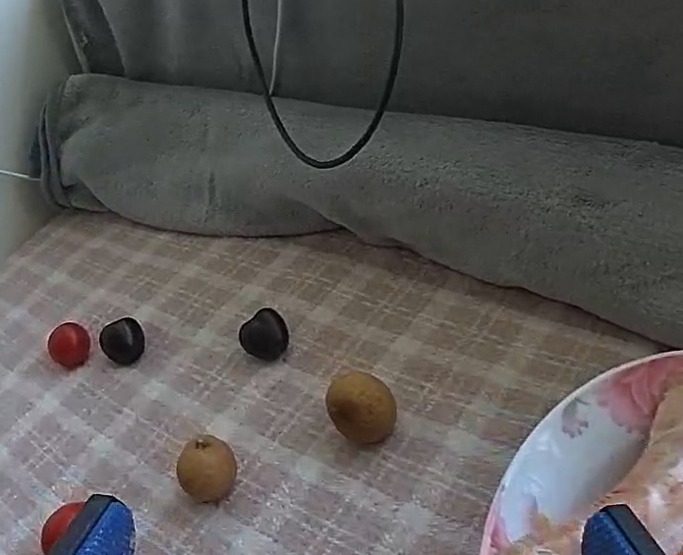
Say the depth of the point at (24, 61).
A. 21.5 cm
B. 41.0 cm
B
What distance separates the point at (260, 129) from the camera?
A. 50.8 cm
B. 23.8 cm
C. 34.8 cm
C
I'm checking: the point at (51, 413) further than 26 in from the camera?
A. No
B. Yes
A
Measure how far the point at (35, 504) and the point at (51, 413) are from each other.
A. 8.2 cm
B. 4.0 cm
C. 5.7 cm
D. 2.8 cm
C
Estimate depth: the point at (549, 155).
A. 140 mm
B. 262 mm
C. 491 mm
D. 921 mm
B
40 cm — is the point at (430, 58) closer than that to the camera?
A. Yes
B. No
A
